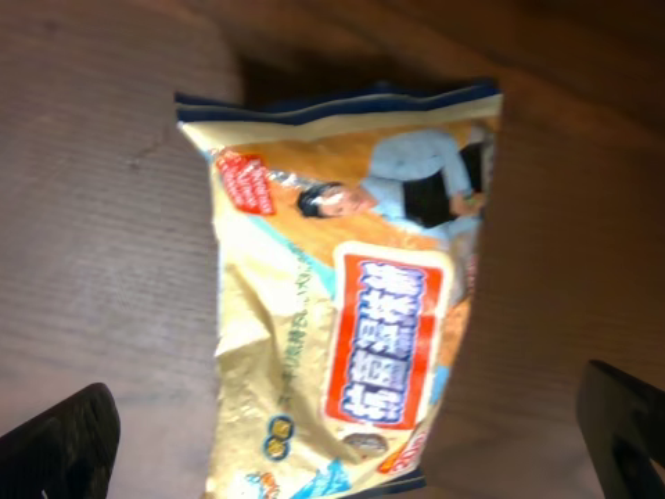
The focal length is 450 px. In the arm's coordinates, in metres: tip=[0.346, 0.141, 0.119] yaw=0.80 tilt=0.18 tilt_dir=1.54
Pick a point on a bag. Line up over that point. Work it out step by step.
Bag: at (352, 175)
Where the gripper would land: (304, 260)
Error right in the image ~ 0.016 m
Error up in the image ~ 0.038 m
Image right, in the arm's axes = (cos(yaw), sin(yaw)) = (cos(0.80), sin(0.80)) = (0.697, 0.717)
Image up, in the arm's axes = (-sin(yaw), cos(yaw)) = (-0.717, 0.697)
Move = error right * image right + error up * image up = 0.016 * (0.697, 0.717) + 0.038 * (-0.717, 0.697) = (-0.016, 0.038) m
Target = tip + move = (0.346, 0.141) + (-0.016, 0.038) = (0.330, 0.179) m
Length of the move = sqrt((-0.016)**2 + 0.038**2) = 0.041 m
Lined up before the move (within 0.02 m)? 0.041 >= 0.02, so no
